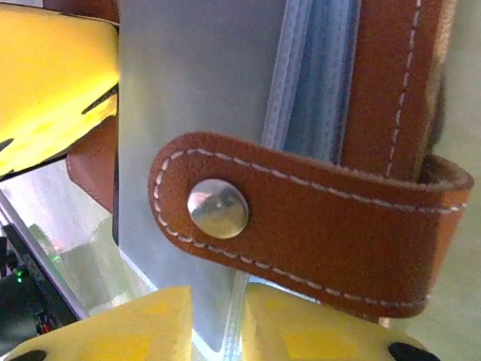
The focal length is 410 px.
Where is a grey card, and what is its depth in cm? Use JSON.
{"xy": [207, 89], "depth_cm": 8.2}
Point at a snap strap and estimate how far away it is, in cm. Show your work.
Position in the image: (290, 205)
Edge pixels: (152, 210), (450, 240)
Apparent span = sqrt((450 - 152)^2 + (240 - 210)^2) = 300 px
Actual span: about 4.6 cm
Depth = focal length * actual span / apparent span = 410 * 4.6 / 300 = 6.3 cm
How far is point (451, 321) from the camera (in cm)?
7.1
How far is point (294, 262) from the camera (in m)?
0.06
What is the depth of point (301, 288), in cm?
6.3
